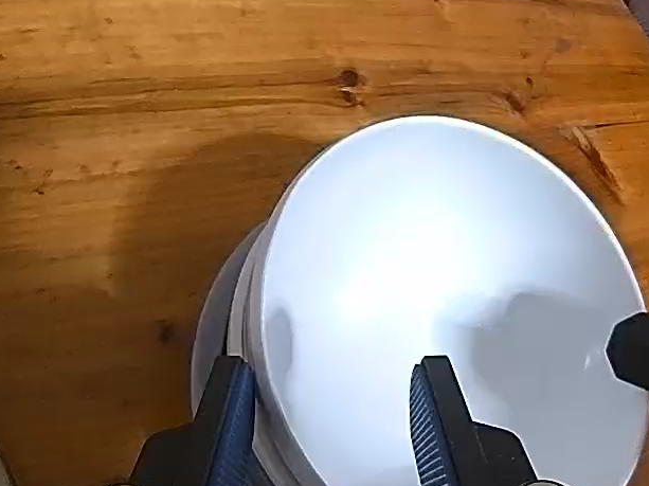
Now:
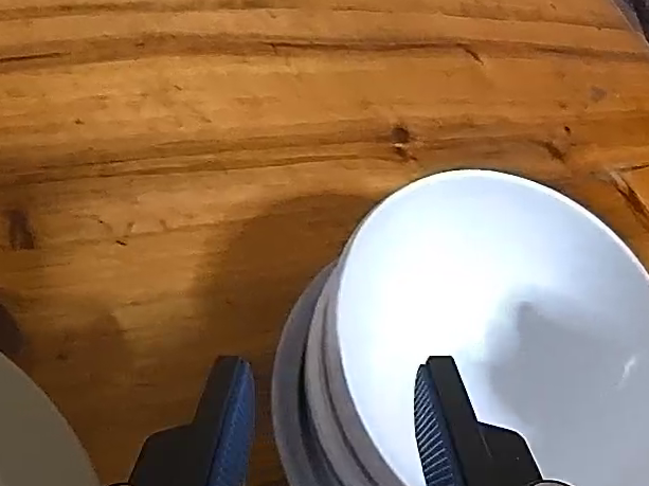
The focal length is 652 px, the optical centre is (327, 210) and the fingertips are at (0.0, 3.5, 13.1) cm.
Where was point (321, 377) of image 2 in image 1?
[243, 347]
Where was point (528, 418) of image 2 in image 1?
[497, 405]
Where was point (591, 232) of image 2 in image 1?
[555, 202]
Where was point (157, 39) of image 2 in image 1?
out of view
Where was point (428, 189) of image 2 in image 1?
[379, 136]
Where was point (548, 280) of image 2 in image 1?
[506, 253]
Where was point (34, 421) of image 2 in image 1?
out of view
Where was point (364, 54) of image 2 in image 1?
out of view
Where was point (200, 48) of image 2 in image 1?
out of view
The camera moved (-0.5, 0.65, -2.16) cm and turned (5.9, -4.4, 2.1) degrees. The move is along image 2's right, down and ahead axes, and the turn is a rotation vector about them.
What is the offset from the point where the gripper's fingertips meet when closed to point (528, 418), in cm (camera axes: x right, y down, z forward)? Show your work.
In image 1: (497, 405)
Lens distortion: large, but it has little effect on this depth
Without the rotation = (497, 405) rotated by (-5.9, 4.4, -2.1) degrees = (568, 479)
Disparity in y = 479 - 418 = 61 px
Pixels from centre = 479 - 210 = 269 px
Depth = (focal length * move down - pixels from centre * move ahead) / disparity = (652 * 0.65 - 269 * (-2.16)) / 61 = (423.8 - (-581.04)) / 61 = 1004.84 / 61 = 16.5 cm
Right of the camera: about 5.4 cm
Down from the camera: about 5.6 cm
From the fingertips = (right, down, depth) - fingertips = (5.4, 5.6, 16.5) - (0.0, 3.5, 13.1) = (5.4, 2.1, 3.4) cm
Between the fingers? no
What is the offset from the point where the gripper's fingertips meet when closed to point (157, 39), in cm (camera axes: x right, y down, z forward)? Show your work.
In image 1: out of view, so can't triangulate
Depth by eye: about 29.8 cm
Right of the camera: about -8.2 cm
Down from the camera: about -8.2 cm
From the fingertips = (right, down, depth) - fingertips = (-8.2, -8.2, 29.8) - (0.0, 3.5, 13.1) = (-8.2, -11.7, 16.7) cm
Between the fingers? no
